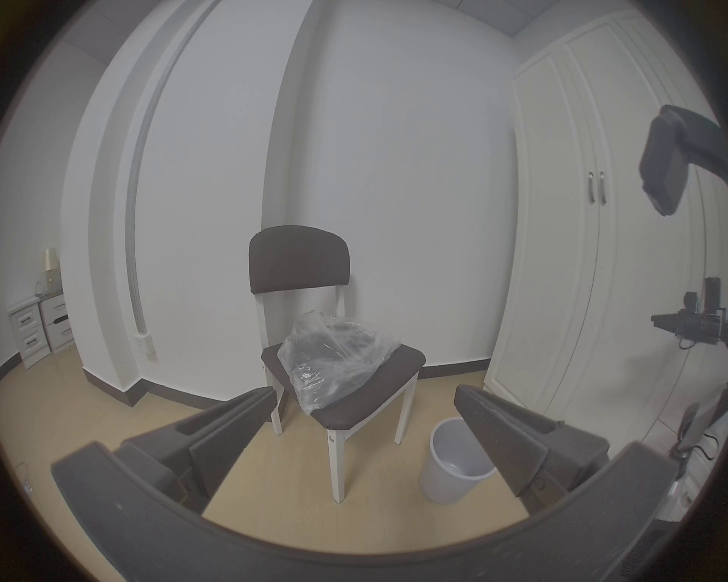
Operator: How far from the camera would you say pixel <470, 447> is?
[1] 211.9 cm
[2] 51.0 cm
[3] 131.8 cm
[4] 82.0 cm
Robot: 2
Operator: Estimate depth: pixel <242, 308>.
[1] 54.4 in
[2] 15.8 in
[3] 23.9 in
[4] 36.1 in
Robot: 3
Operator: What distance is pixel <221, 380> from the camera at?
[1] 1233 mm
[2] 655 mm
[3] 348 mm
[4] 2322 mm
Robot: 2
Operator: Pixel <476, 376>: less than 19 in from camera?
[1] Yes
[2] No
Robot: 2
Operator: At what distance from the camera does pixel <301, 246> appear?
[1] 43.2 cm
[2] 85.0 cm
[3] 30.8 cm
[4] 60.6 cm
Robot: 4
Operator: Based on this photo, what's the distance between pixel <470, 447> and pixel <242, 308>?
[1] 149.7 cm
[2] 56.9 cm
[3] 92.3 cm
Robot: 3
